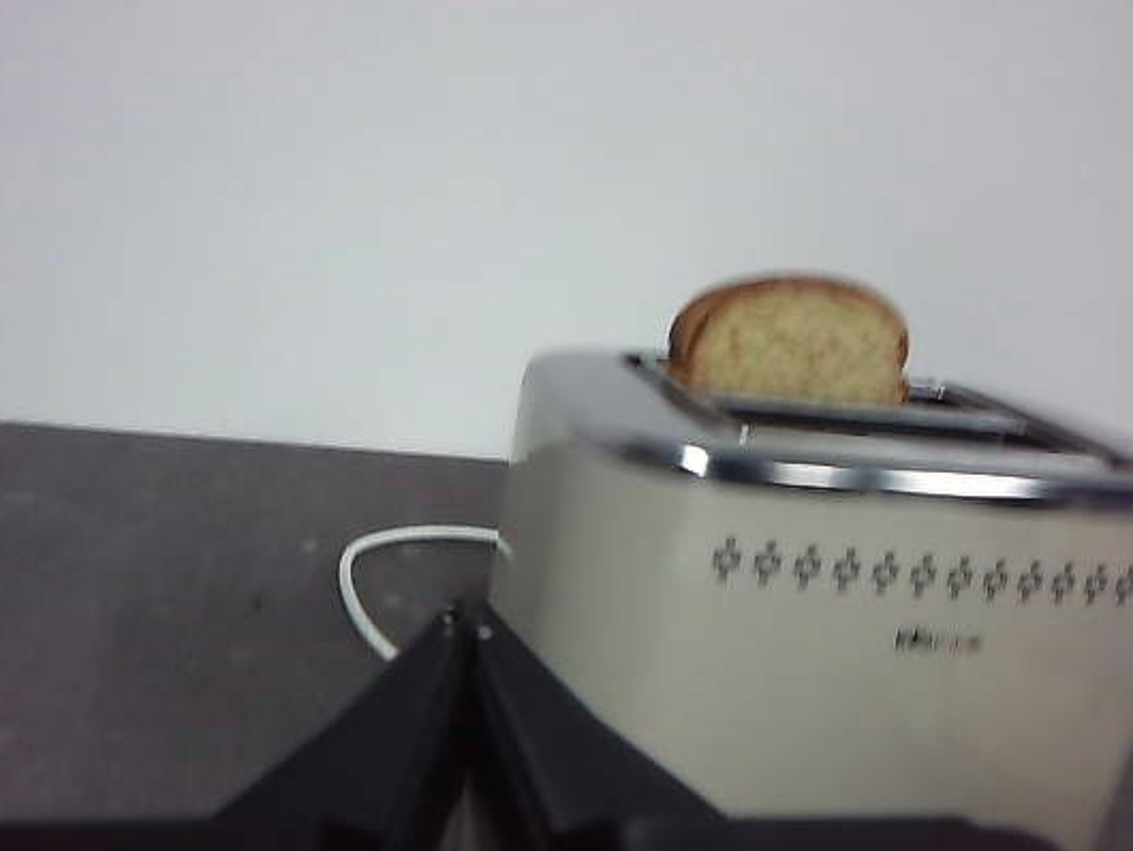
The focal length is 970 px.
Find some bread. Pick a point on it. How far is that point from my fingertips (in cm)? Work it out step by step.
Where the fingertips would meet: pixel (464, 633), depth ≈ 13.3 cm
Bread: pixel (802, 338), depth ≈ 40.1 cm
Forward = object depth - fingertip depth = 40.1 - 13.3 = 26.8 cm
Right of the fingertips ≈ 13.9 cm
Down from the fingertips ≈ -6.8 cm
Straight-line distance = √(forward² + right² + down²) = √(26.8² + 13.9² + (-6.8)²) = 30.9 cm
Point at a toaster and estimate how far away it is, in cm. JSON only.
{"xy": [836, 608], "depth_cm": 32.2}
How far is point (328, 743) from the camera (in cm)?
9.2
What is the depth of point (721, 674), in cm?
32.8
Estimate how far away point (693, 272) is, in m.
0.802
